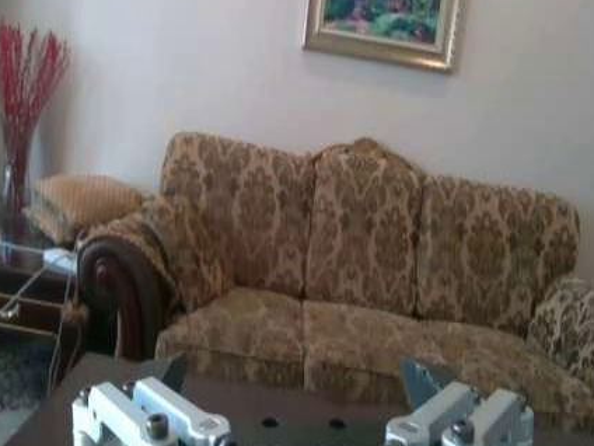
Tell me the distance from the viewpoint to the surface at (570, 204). roughly 2.55 m
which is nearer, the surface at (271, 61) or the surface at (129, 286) the surface at (129, 286)
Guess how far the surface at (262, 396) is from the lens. roughly 1.21 m
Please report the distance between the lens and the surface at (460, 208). roughly 2.25 m
